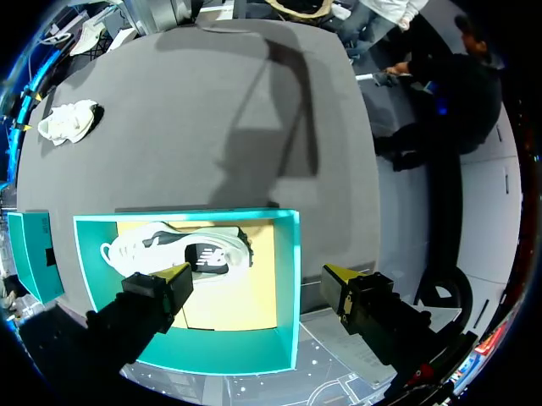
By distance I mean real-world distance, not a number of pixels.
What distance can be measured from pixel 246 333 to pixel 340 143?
0.495 metres

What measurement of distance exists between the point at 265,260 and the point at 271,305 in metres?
0.111

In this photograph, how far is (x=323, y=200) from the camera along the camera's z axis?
37.3cm

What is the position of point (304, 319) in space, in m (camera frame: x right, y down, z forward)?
(0.091, 0.274, 0.348)

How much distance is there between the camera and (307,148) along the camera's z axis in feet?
1.211

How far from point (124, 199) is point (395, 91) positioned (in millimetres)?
2448

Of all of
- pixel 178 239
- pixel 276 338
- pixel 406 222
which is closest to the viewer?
pixel 178 239

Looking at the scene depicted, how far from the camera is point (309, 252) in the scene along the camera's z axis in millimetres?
368

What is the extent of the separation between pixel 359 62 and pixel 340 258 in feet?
6.827

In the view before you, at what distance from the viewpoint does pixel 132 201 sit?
31.5 centimetres

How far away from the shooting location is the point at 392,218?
51.40 inches

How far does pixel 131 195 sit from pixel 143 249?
15.1 cm

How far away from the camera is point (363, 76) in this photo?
1.290 metres

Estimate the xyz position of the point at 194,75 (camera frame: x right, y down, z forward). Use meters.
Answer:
(-0.174, -0.311, 0.333)

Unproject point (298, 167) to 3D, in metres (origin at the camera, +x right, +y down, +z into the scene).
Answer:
(0.069, -0.074, 0.366)

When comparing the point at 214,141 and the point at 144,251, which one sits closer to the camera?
the point at 144,251

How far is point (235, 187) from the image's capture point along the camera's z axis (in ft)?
1.139

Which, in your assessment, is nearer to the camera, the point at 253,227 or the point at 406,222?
the point at 253,227

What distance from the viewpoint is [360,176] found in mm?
388

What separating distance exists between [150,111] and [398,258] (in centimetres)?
200.9

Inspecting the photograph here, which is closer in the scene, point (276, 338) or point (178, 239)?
point (178, 239)

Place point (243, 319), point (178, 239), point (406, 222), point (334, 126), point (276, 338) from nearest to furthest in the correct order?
point (178, 239) → point (276, 338) → point (243, 319) → point (334, 126) → point (406, 222)

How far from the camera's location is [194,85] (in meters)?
0.334
